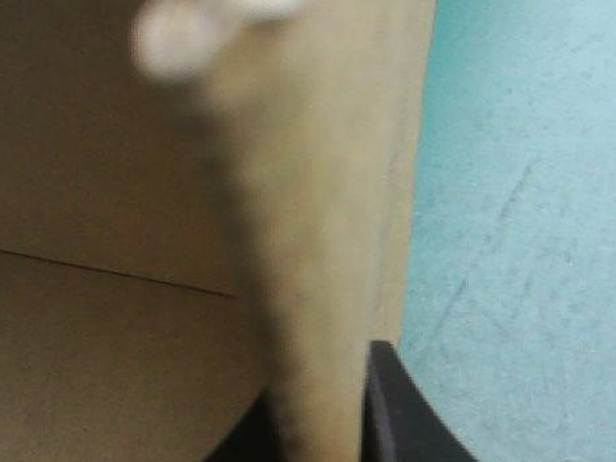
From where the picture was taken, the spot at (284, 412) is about 9 cm away.
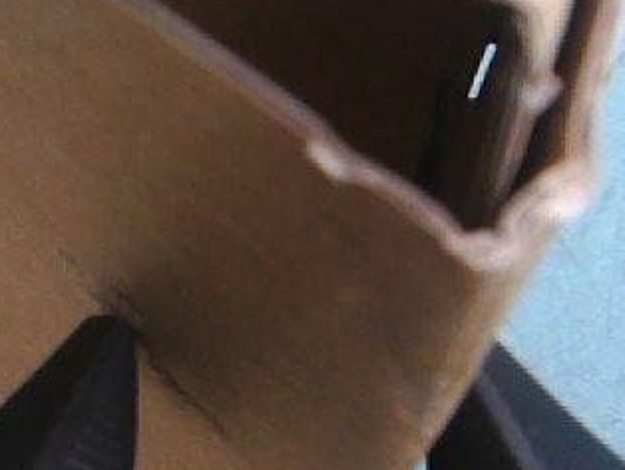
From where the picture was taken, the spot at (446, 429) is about 11 cm away.
